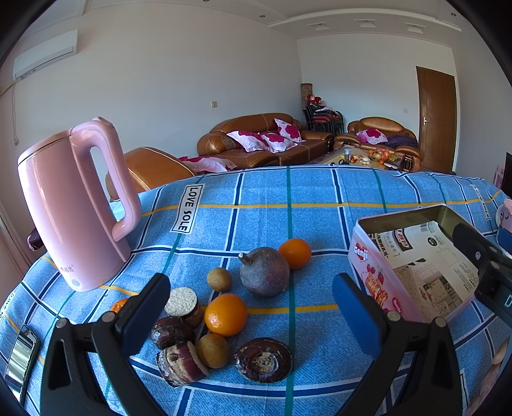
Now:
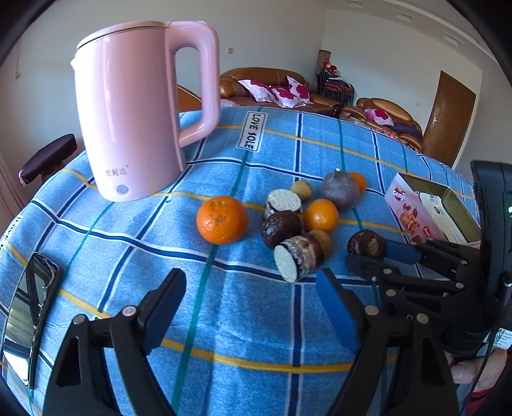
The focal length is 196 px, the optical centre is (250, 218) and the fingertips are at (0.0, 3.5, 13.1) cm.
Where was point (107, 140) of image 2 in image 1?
[56, 243]
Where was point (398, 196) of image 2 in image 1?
[360, 253]
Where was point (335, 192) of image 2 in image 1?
[248, 280]
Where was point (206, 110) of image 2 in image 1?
[123, 204]
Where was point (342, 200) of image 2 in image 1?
[258, 289]
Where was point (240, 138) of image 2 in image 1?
[176, 220]
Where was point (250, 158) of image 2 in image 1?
[181, 243]
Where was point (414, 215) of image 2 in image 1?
[380, 280]
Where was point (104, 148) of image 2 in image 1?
[56, 249]
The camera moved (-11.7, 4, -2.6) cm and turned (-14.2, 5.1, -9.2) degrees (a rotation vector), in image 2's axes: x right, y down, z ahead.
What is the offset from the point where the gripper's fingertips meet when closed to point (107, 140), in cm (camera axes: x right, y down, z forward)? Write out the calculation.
Match in image 1: (56, 243)
Lens distortion: too large to triangulate
Estimated depth: about 15.7 cm
Right of the camera: about -15.4 cm
Down from the camera: about -8.4 cm
From the fingertips = (right, down, depth) - fingertips = (-15.4, -8.4, 15.7) - (0.0, 3.5, 13.1) = (-15.4, -11.9, 2.6) cm
Between the fingers? no
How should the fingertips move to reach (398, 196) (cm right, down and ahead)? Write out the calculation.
Match in image 1: (360, 253)
Lens distortion: too large to triangulate
Estimated depth: about 22.0 cm
Right of the camera: about 21.2 cm
Down from the camera: about -3.3 cm
From the fingertips = (right, down, depth) - fingertips = (21.2, -3.3, 22.0) - (0.0, 3.5, 13.1) = (21.2, -6.8, 8.9) cm
Between the fingers? no
